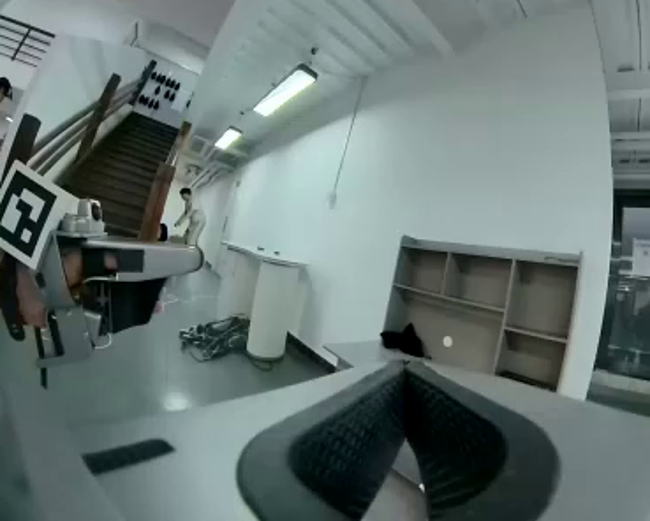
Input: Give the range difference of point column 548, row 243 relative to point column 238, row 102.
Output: -268.7cm
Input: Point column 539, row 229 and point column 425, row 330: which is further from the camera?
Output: point column 425, row 330
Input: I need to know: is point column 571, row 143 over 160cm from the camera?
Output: no
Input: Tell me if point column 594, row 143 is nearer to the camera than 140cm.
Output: yes
